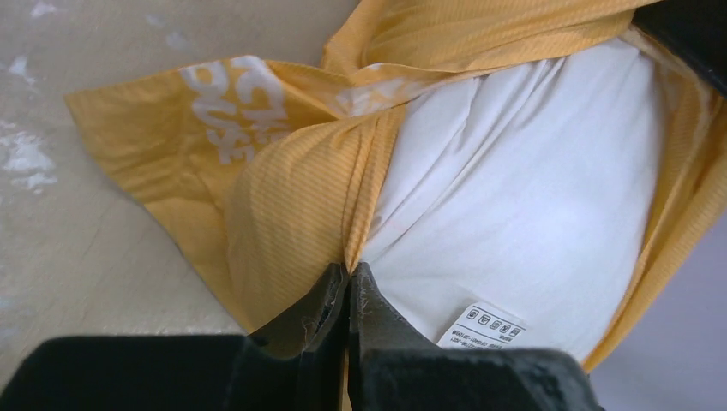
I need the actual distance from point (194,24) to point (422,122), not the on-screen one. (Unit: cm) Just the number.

21.6

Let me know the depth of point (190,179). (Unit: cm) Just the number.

24.4

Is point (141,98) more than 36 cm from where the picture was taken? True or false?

False.

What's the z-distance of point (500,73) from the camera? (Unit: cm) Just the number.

15.5

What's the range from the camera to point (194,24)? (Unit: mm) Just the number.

268

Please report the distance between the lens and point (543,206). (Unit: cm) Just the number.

16.1

